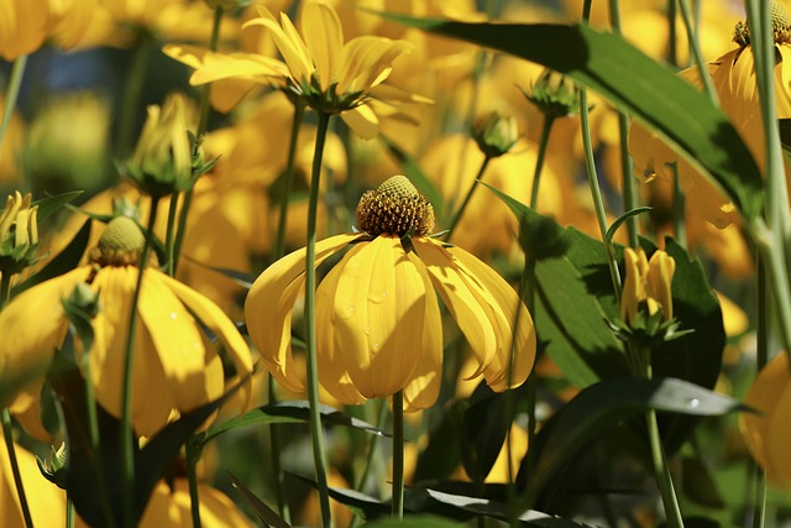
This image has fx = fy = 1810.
- measured depth of the yellow flower near column 391, row 307: 0.452 m
- the thin stalk near column 198, row 134 vs the green leaf near column 626, row 92 closest: the green leaf
- camera depth of the drooping petal near column 380, row 317: 0.450 m
- distance between the yellow flower near column 391, row 307 and the drooping petal near column 380, row 317: 0.004 m
- deeper object, the surface at column 146, row 309 vs the surface at column 576, row 344: the surface at column 576, row 344
- the flower disk florets near column 394, row 209 distance from lens: 0.496 m
